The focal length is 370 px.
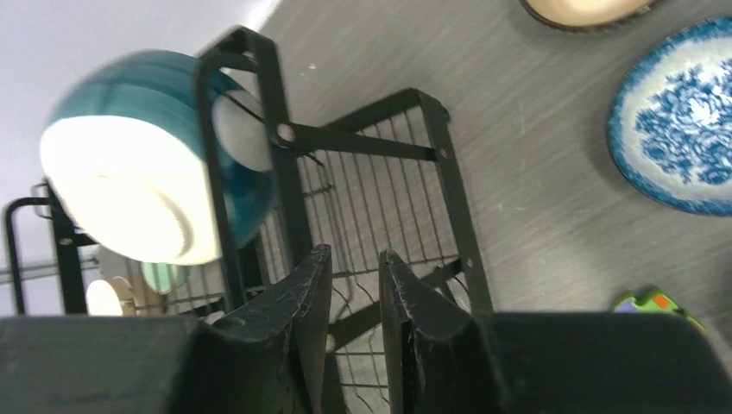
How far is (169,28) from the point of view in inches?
18.61

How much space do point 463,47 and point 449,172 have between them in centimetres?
12.6

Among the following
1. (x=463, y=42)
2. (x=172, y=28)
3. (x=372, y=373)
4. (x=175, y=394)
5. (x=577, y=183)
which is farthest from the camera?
(x=172, y=28)

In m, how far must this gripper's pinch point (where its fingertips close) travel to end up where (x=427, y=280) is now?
0.162

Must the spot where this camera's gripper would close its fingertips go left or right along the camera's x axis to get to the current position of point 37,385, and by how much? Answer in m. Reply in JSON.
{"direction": "left", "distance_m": 0.023}

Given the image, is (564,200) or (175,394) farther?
(564,200)

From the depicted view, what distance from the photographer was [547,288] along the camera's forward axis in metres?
0.328

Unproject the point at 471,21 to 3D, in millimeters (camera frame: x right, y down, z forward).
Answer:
(104, -180, 349)

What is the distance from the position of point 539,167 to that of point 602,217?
0.065 metres

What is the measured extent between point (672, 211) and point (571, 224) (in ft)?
0.223

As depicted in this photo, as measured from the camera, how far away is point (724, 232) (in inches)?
10.31

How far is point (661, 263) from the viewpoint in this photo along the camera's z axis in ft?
0.927

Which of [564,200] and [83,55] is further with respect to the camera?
[83,55]

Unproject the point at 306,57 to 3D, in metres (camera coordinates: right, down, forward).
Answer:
(-0.069, -0.192, 0.462)

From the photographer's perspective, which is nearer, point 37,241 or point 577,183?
point 577,183

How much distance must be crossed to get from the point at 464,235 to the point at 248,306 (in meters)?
0.273

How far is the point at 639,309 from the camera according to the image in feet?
0.911

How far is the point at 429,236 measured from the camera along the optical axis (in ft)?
1.268

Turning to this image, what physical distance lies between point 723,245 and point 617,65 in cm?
15.2

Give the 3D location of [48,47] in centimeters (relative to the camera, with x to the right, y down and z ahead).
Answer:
(-35.9, -18.9, 42.4)

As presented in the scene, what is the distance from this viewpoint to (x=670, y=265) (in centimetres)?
28.0

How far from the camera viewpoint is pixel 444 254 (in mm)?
378

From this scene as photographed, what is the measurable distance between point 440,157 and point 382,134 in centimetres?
10.1

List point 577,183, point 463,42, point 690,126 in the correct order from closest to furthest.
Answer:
point 690,126, point 577,183, point 463,42

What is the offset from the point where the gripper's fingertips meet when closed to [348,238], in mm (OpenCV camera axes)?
(-13, 14, 294)

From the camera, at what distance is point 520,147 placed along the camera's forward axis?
33.3cm

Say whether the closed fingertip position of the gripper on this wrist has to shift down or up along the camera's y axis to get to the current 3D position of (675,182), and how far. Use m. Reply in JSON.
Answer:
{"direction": "up", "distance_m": 0.038}
